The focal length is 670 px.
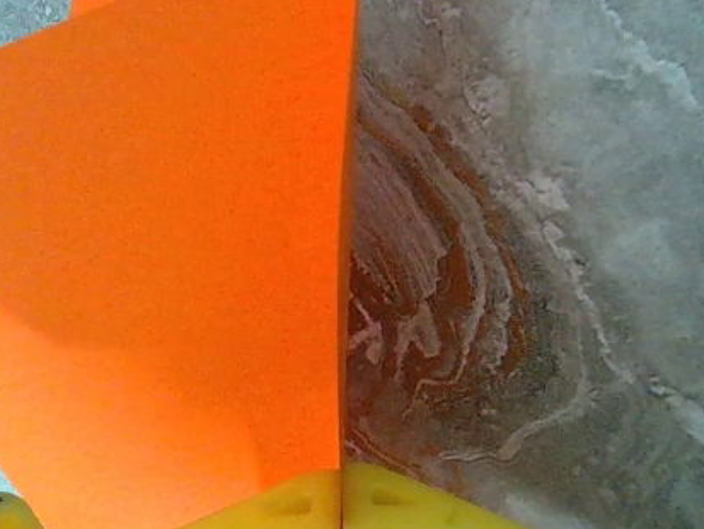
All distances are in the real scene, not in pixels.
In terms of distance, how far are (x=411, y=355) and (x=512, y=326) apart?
0.020 meters

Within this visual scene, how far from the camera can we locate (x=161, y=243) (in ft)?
0.339

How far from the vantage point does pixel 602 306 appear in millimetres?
87

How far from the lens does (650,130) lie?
0.078 meters

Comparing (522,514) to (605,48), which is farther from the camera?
(522,514)

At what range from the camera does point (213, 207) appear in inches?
3.93

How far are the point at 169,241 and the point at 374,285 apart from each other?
0.035 metres

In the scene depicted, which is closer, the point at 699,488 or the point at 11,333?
the point at 699,488

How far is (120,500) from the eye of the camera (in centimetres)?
12.0

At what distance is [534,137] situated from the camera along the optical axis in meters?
0.088

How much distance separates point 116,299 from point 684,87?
0.087 metres

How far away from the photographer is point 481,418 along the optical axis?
0.104 m

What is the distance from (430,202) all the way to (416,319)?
0.020 metres

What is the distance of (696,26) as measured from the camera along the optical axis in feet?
0.239

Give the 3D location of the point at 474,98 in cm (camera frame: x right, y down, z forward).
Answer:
(1.7, -2.3, 9.3)

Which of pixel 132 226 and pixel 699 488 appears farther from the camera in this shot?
pixel 132 226

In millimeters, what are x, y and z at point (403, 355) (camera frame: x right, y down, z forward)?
(8, 15, 112)

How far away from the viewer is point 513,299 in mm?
95

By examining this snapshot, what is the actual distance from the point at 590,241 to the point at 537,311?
0.013 m

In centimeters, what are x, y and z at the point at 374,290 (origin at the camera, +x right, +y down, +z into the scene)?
(0.4, 0.4, 11.4)
